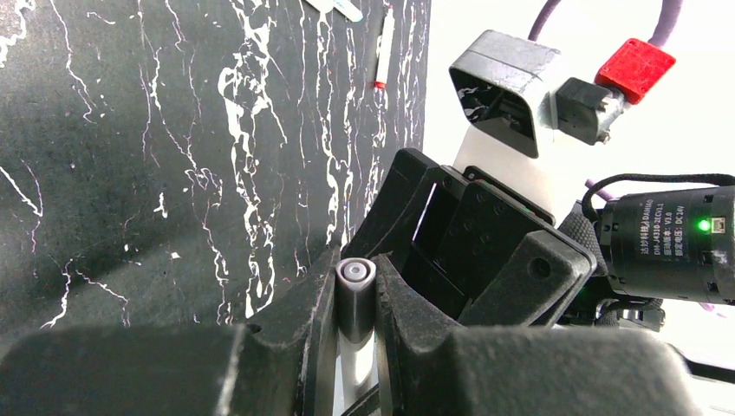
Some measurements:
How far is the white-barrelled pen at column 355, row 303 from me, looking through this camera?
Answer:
about 112 millimeters
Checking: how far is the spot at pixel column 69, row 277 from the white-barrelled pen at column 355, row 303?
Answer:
about 160 millimeters
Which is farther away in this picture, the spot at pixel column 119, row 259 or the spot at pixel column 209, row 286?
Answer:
the spot at pixel column 209, row 286
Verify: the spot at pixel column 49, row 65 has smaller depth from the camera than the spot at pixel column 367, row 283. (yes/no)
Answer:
no
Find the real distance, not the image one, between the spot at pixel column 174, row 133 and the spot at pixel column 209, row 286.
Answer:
about 112 millimeters
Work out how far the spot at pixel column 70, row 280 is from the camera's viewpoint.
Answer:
about 185 millimeters
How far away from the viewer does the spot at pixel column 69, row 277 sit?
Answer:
about 184 millimeters
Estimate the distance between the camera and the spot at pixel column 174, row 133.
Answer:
about 228 millimeters
